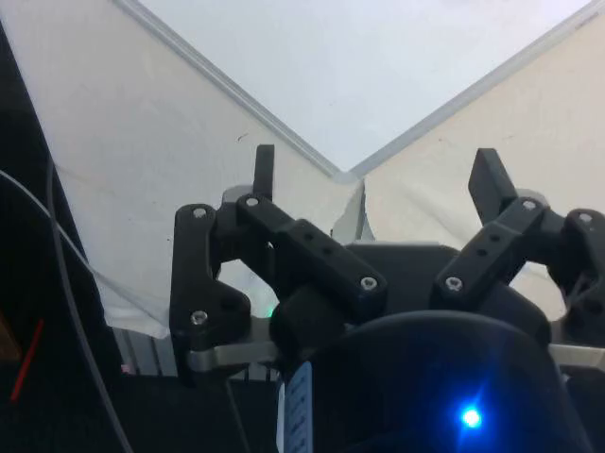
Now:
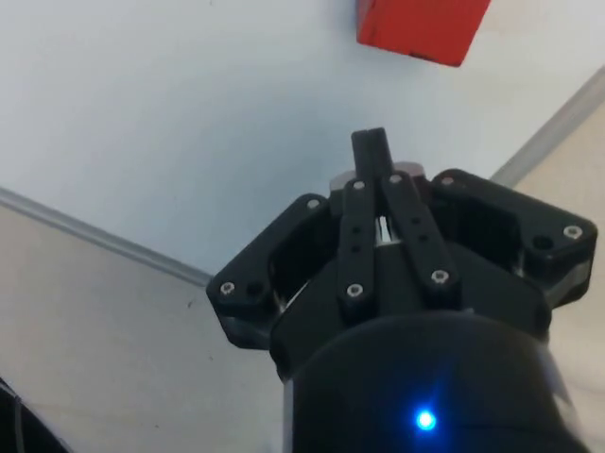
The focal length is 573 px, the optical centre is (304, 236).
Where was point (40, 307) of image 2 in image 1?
[124, 115]
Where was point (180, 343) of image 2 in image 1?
[221, 167]
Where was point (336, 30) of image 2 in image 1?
out of view
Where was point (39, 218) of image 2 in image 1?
[162, 38]
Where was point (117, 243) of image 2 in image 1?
[212, 72]
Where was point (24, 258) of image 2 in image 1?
[132, 69]
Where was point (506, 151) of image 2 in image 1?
[498, 59]
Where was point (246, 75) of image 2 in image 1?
out of view
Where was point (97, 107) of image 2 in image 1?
out of view
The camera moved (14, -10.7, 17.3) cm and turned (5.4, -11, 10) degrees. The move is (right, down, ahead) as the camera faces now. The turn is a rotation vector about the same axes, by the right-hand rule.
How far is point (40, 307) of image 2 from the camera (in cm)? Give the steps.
Match in image 1: (124, 115)
Lens distortion: small
Without the rotation = (124, 115) rotated by (-5.4, 11, -10) degrees = (228, 196)
Shift in x = 228 - 40 = 188 px
Pixels from centre = 228 - 304 = -76 px
Depth = (focal length × move right - pixels from centre × move ahead) / shift = (573 × 14 - (-76) × 17.3) / 188 = (8022 - (-1314.8)) / 188 = 9336.8 / 188 = 49.7 cm
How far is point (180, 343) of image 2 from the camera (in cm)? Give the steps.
Match in image 1: (221, 167)
Lens distortion: small
Without the rotation = (221, 167) rotated by (-5.4, 11, -10) degrees = (325, 227)
Shift in x = 325 - 180 = 145 px
Pixels from centre = 325 - 304 = 21 px
Depth = (focal length × move right - pixels from centre × move ahead) / shift = (573 × 14 - 21 × 17.3) / 145 = (8022 - 363.3) / 145 = 7658.7 / 145 = 52.8 cm
